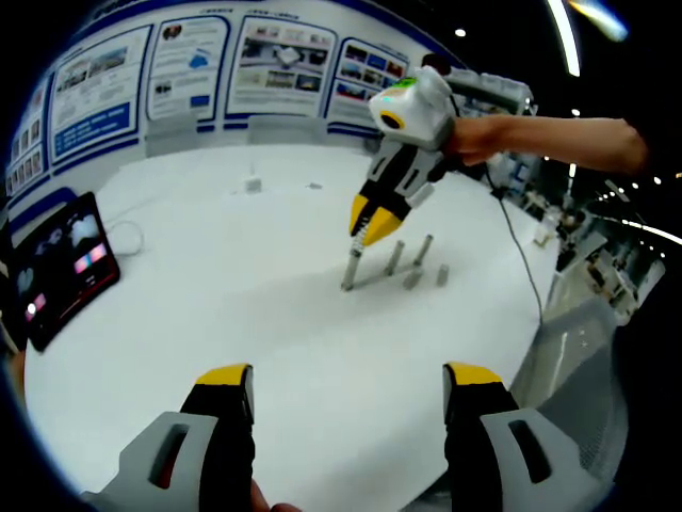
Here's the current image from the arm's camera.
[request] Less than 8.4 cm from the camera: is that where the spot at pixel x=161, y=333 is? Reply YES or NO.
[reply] NO
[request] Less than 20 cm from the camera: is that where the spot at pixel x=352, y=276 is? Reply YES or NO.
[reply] NO
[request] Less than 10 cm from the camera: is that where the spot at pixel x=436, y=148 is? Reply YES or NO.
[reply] NO
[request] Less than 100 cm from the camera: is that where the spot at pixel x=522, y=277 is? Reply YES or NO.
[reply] YES
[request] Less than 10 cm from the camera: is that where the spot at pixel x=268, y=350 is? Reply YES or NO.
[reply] NO
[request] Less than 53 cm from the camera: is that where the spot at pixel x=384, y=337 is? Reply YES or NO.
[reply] YES
